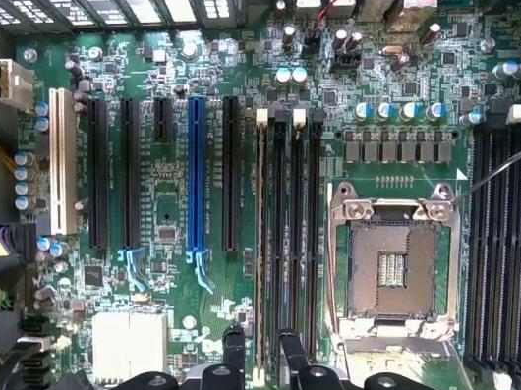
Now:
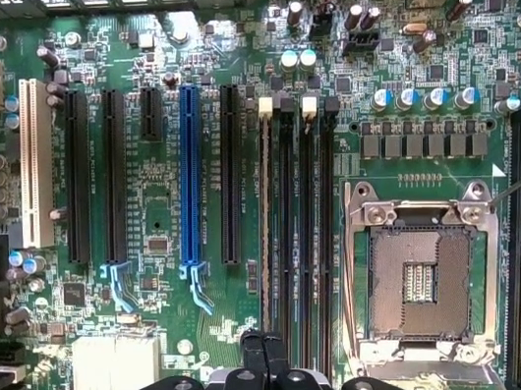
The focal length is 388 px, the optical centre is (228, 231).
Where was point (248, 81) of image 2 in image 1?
[247, 92]
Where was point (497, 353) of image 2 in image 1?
[456, 330]
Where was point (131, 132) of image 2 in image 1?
[145, 135]
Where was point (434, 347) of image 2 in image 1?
[403, 325]
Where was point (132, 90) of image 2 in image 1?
[146, 99]
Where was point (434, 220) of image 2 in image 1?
[406, 216]
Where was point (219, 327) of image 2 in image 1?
[219, 306]
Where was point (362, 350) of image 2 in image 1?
[341, 327]
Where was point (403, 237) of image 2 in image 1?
[379, 230]
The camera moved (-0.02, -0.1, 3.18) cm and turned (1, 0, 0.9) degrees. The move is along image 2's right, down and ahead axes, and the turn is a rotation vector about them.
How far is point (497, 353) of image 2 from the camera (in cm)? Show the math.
Same point in image 1: (456, 330)
Lens distortion: small
With the camera's turn undone = (456, 330) rotated by (-1, 0, -0.9) degrees = (459, 334)
Shift in x = 459 − 497 = -38 px
Pixels from centre = 459 − 228 = 231 px
Depth = (focal length × move right − pixels from centre × move ahead) ÷ shift = (388 × (-0.02) − 231 × 3.18) ÷ (-38) = (-7.76 − 734.58) ÷ (-38) = -742.34 ÷ (-38) = 19.5 cm
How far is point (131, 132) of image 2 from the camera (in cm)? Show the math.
Same point in image 1: (145, 135)
Lens distortion: small
With the camera's turn undone = (145, 135) rotated by (-1, 0, -0.9) degrees = (144, 143)
Shift in x = 144 − 131 = 13 px
Pixels from centre = 144 − 228 = -84 px
Depth = (focal length × move right − pixels from centre × move ahead) ÷ shift = (388 × (-0.02) − (-84) × 3.18) ÷ 13 = (-7.76 − (-267.12)) ÷ 13 = 259.36 ÷ 13 = 20.0 cm
